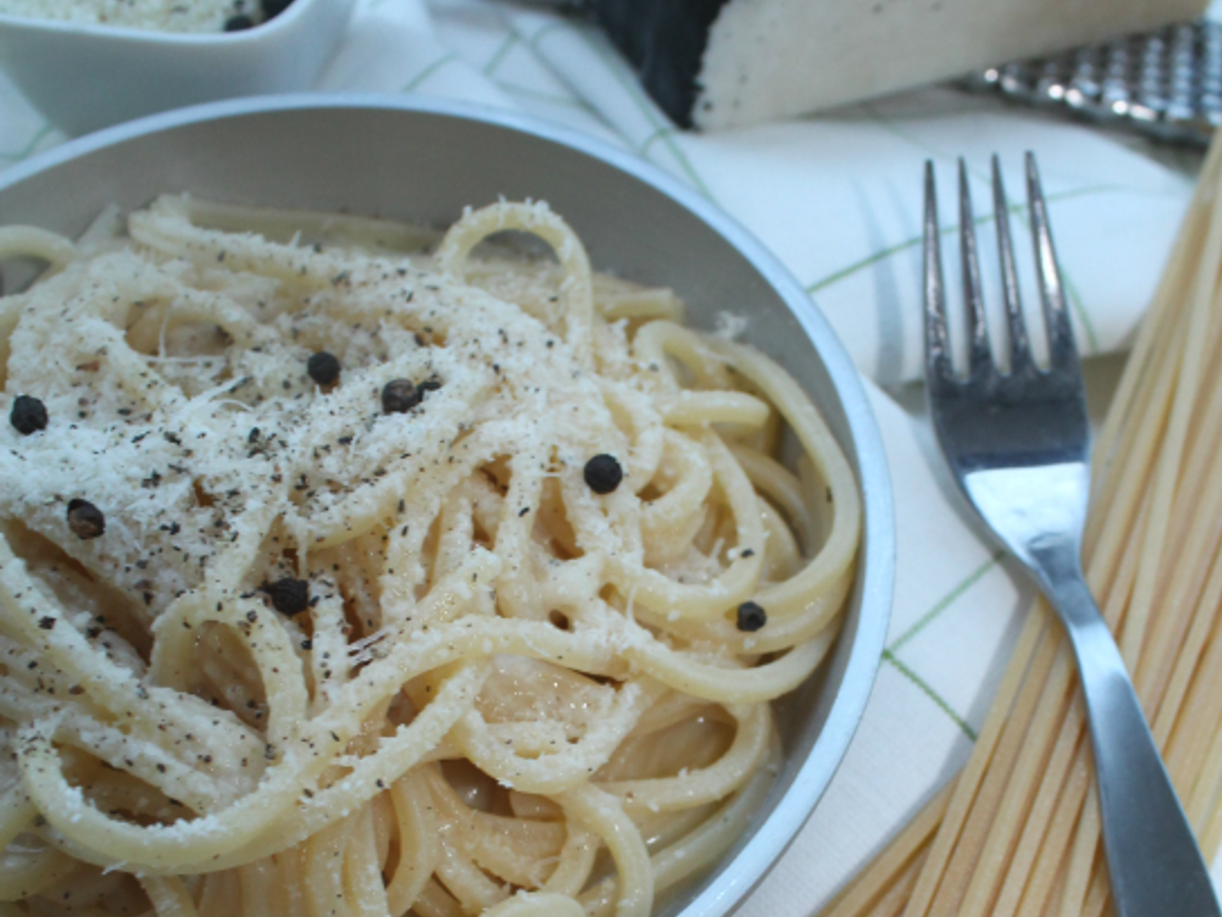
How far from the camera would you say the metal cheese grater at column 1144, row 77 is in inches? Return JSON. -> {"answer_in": 15.0}
